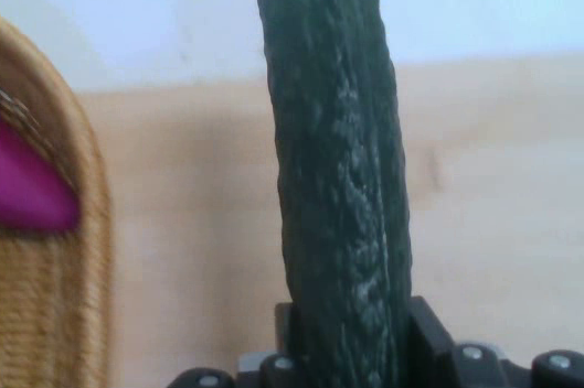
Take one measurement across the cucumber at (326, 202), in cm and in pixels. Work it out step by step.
Physical size ≈ 3.1 cm
Opposite edges: (280, 207), (407, 195)
Apparent size = √((407 - 280)² + (207 - 195)²) = 128 px
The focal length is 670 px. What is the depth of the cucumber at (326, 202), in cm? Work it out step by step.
Depth = focal length × physical size / apparent size = 670 × 3.1 / 128 = 16.2 cm
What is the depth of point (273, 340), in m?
0.307
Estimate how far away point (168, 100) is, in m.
0.346
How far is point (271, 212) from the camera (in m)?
0.323
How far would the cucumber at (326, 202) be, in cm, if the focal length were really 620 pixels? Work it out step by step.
Depth = focal length × physical size / apparent size = 620 × 3.1 / 128 = 15.0 cm
